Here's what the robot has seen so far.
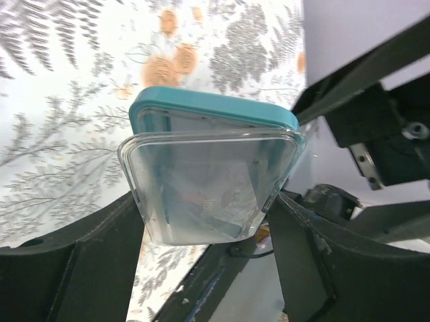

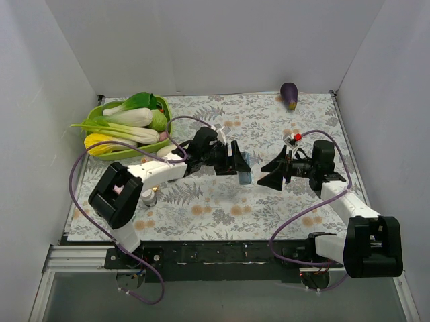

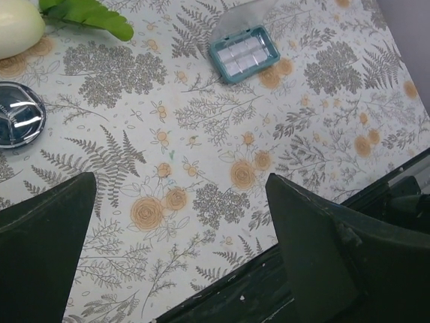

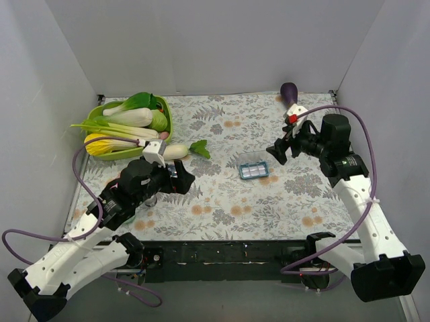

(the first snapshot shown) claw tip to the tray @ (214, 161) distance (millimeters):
50
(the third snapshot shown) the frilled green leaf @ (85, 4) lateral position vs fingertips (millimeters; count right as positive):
-118
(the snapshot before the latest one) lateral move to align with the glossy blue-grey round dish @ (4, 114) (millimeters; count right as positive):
-186
